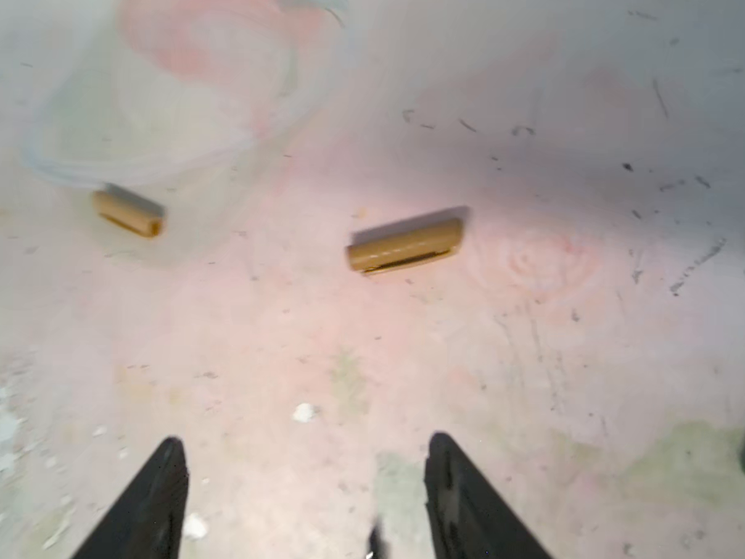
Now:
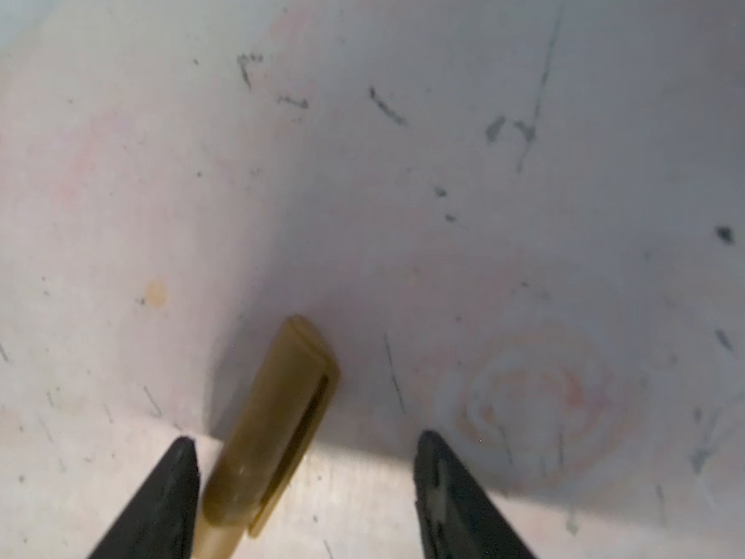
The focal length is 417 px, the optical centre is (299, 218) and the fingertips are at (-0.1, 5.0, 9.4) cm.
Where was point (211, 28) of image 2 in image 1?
[393, 101]
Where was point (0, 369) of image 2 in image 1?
[282, 254]
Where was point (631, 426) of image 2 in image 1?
[598, 261]
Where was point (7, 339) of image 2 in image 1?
[288, 239]
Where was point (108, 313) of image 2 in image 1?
[338, 223]
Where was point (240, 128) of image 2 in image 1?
[404, 139]
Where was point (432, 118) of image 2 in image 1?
[487, 128]
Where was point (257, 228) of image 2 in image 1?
[410, 179]
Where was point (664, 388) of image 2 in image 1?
[612, 240]
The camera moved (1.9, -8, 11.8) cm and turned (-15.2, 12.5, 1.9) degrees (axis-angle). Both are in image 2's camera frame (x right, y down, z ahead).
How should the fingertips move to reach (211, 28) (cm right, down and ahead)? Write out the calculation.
In image 1: (393, 101)
Lens distortion: small
With the camera's turn undone = (393, 101) rotated by (15.2, -12.5, -1.9) degrees = (299, -29)
Parallax in x = 299 - 211 = 88 px
Pixels from centre = 299 - 299 = 0 px
Depth = (focal length · move right - pixels from centre · move ahead) / parallax = (417 · 1.9 - 0 · 11.8) / 88 = (792.3 - 0) / 88 = 792.3 / 88 = 9.0 cm
Right of the camera ≈ -1.9 cm
Down from the camera ≈ -3.9 cm
Offset = (right, down, depth) - fingertips = (-1.9, -3.9, 9.0) - (-0.1, 5.0, 9.4) = (-1.8, -8.9, -0.4) cm
Between the fingers? no
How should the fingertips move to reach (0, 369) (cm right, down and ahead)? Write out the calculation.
In image 1: (282, 254)
Lens distortion: small
With the camera's turn undone = (282, 254) rotated by (15.2, -12.5, -1.9) degrees = (187, 144)
Parallax in y = 144 - 369 = -225 px
Pixels from centre = 144 - 218 = -74 px
Depth = (focal length · move down - pixels from centre · move ahead) / parallax = (417 · (-8) - (-74) · 11.8) / (-225) = (-3336 - (-873.2)) / (-225) = -2462.8 / (-225) = 10.9 cm
Right of the camera ≈ -7.8 cm
Down from the camera ≈ 3.7 cm
Offset = (right, down, depth) - fingertips = (-7.8, 3.7, 10.9) - (-0.1, 5.0, 9.4) = (-7.7, -1.3, 1.5) cm
Between the fingers? no
